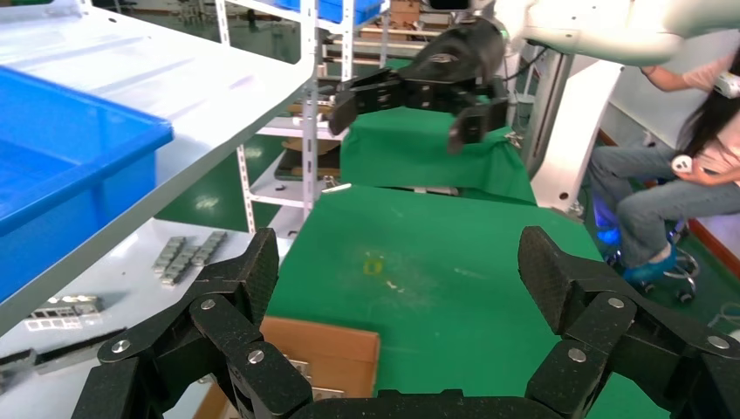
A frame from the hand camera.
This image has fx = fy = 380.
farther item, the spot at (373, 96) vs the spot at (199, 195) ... the spot at (199, 195)
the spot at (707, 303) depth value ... 200.4 cm
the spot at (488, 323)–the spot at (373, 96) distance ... 43.0 cm
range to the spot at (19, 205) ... 22.5 cm
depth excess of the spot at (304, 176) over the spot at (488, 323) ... 25.1 cm
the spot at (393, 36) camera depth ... 328.0 cm
